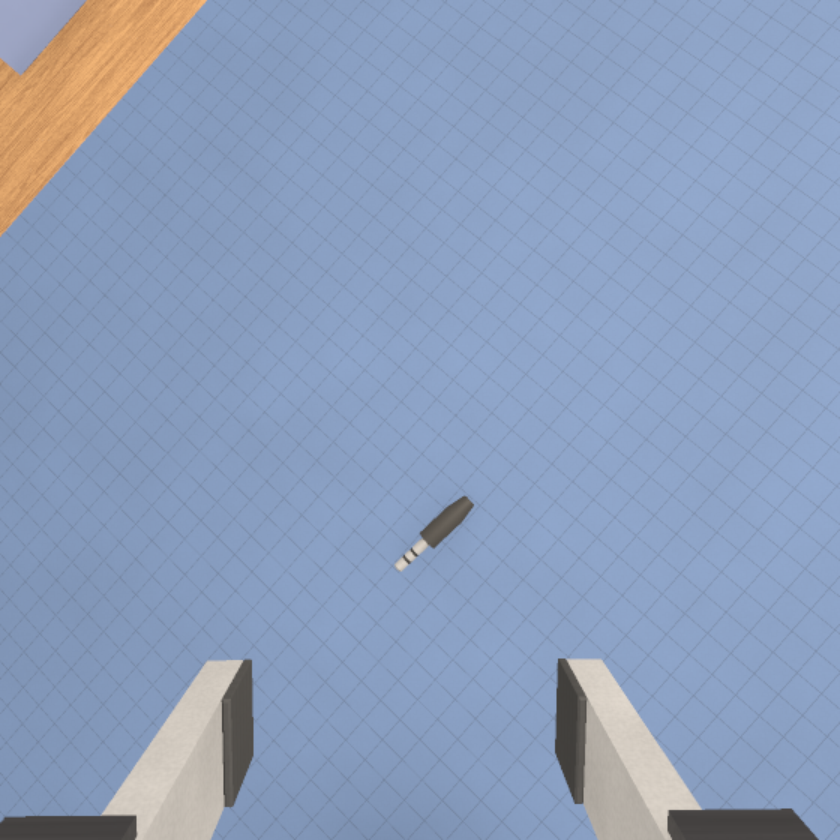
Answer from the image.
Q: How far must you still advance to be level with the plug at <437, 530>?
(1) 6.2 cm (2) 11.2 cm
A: 1
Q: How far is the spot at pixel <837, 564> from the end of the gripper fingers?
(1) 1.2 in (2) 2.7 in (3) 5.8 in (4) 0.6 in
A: 3
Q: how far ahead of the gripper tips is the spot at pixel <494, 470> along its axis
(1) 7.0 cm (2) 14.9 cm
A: 1
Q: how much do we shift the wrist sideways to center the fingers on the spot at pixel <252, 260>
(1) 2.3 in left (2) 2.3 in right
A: 1
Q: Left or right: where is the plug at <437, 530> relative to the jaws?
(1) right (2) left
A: 1
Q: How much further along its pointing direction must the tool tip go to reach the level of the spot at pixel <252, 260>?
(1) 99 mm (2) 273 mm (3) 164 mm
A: 1
